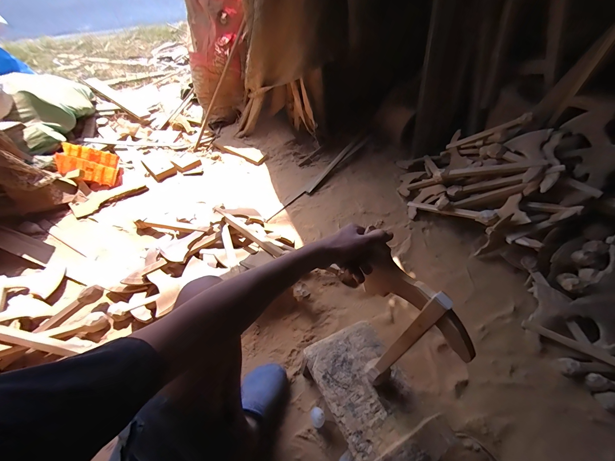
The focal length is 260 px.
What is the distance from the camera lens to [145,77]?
2057mm

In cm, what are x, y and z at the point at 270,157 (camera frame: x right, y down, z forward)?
(-20.6, -40.4, 145.4)

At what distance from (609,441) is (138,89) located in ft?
9.452

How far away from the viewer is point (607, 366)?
2.650 ft

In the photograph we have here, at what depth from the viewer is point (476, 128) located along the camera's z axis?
4.459ft

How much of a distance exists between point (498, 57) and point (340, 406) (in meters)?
1.562

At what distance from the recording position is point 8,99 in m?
1.101

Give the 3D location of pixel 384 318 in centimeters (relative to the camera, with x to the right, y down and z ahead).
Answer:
(27.0, 31.0, 92.9)

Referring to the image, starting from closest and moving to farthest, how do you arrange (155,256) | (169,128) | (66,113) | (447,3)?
(155,256)
(447,3)
(66,113)
(169,128)

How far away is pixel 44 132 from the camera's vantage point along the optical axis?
3.720ft

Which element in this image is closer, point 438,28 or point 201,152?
point 438,28

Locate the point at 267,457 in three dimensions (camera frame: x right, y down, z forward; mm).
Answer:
(-99, 561, 652)

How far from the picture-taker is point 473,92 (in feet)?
4.310

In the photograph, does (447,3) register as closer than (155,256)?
No

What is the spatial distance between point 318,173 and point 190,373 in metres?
1.141

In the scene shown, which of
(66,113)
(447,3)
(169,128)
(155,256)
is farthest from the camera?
(169,128)

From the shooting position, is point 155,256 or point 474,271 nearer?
point 155,256

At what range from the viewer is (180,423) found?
42.3cm

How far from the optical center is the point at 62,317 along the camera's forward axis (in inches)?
30.87

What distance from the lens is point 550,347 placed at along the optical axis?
88.6cm

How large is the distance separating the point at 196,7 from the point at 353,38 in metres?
0.772

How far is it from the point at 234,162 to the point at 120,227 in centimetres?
62.3

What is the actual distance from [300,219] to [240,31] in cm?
101.9
